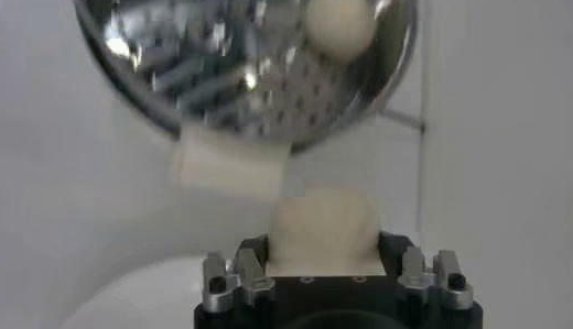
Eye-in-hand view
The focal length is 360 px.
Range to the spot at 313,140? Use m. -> Approx. 0.283 metres
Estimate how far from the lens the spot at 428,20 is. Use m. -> Approx. 0.629 metres
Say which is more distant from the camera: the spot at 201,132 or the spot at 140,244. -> The spot at 140,244
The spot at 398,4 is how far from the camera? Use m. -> Approx. 0.350 metres
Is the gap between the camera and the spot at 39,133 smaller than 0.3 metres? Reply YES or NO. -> NO
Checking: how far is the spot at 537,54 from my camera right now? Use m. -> Approx. 0.442 metres
